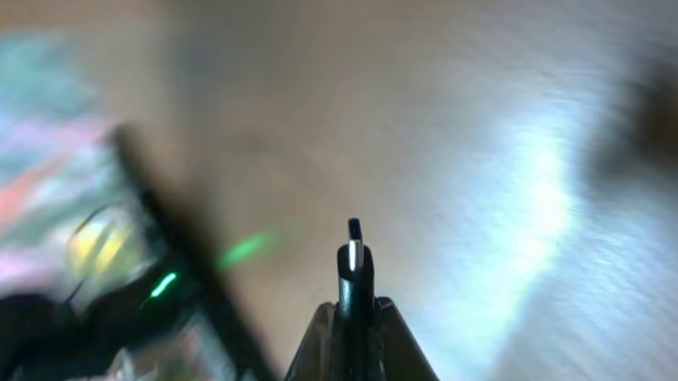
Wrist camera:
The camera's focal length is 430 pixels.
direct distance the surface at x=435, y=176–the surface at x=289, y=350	20.1 cm
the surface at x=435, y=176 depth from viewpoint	14.2 cm
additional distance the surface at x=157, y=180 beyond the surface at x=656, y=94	33.2 cm
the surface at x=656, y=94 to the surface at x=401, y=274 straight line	10.9 cm
